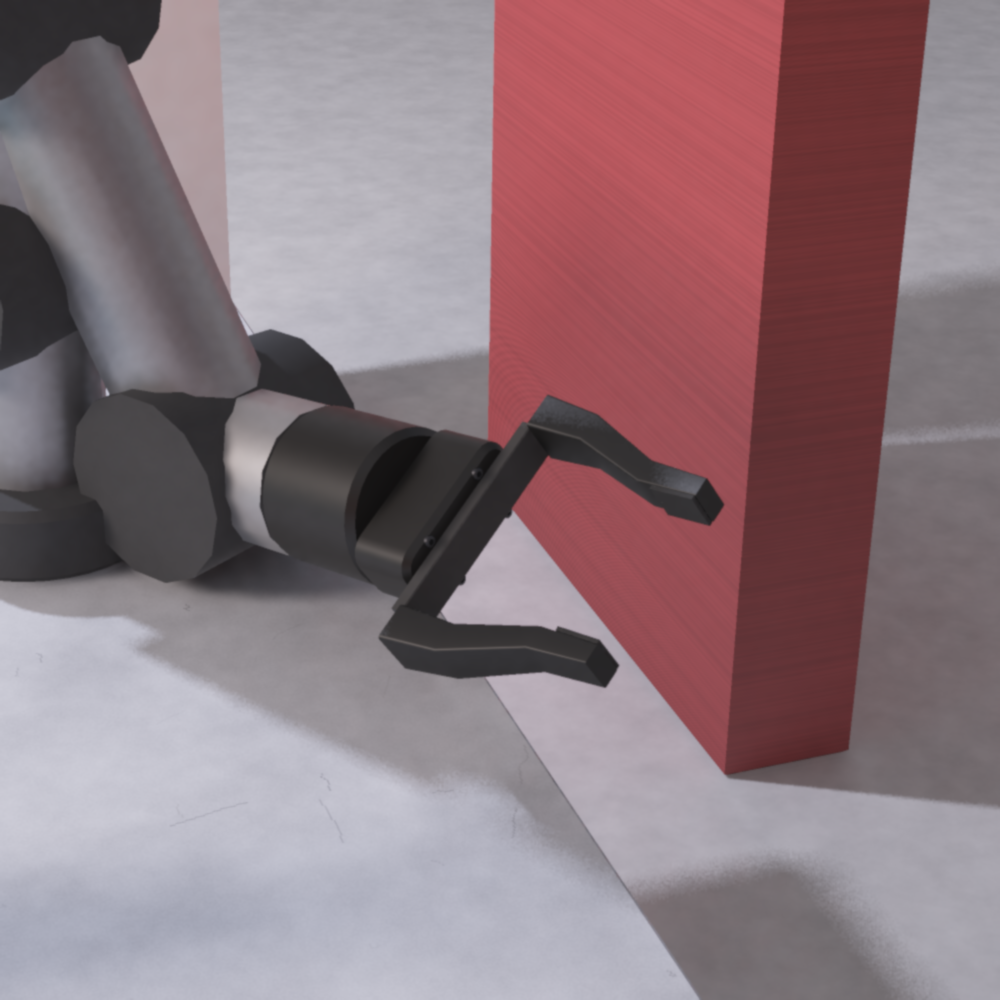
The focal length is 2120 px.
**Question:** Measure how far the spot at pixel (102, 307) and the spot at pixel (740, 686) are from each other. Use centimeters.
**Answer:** 118 cm

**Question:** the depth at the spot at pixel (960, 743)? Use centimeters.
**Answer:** 207 cm

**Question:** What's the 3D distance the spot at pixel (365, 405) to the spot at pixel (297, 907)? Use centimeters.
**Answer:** 205 cm

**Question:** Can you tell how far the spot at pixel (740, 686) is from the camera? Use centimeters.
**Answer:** 197 cm

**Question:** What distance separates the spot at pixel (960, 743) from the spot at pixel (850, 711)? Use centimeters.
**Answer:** 13 cm

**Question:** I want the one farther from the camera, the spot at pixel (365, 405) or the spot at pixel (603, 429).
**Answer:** The spot at pixel (365, 405)

